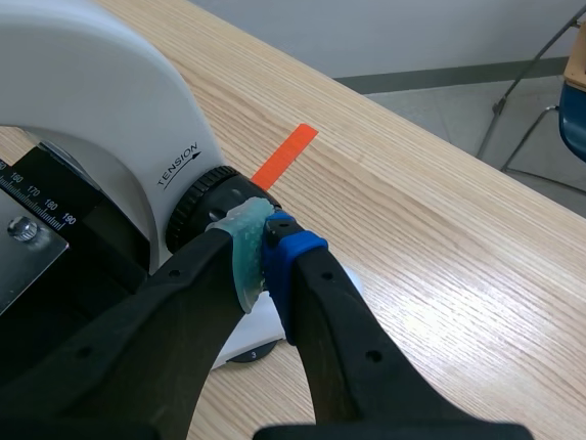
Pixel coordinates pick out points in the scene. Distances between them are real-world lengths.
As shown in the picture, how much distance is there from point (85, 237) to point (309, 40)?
1089mm

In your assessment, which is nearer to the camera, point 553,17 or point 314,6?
point 314,6

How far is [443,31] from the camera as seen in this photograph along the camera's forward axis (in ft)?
3.854

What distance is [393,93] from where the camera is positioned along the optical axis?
1399mm

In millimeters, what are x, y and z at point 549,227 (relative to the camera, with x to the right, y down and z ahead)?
(231, 7, 352)

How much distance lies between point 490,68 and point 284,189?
130.2 centimetres

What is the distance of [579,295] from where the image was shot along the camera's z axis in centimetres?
32.6

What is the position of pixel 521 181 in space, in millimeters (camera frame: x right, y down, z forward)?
(729, -123, 1256)

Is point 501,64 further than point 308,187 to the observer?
Yes

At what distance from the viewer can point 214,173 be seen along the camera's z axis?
7.94 inches

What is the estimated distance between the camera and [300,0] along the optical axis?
99.4 cm

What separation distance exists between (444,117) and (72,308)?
141.9 cm

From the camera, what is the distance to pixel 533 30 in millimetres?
1150

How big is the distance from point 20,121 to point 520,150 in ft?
4.787

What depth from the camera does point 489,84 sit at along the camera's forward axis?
4.709 ft

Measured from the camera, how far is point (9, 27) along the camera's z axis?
0.321ft

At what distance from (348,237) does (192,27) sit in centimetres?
30.7

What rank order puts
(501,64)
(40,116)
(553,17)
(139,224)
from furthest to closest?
(501,64) > (553,17) > (139,224) > (40,116)

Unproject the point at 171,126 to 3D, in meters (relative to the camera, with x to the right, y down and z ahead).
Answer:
(-0.050, -0.039, 0.165)

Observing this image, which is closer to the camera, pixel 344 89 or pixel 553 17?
pixel 344 89

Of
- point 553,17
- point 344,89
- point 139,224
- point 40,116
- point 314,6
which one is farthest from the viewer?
point 553,17

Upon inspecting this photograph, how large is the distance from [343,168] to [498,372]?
0.215 m

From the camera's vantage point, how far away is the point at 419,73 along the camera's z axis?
1.326 meters
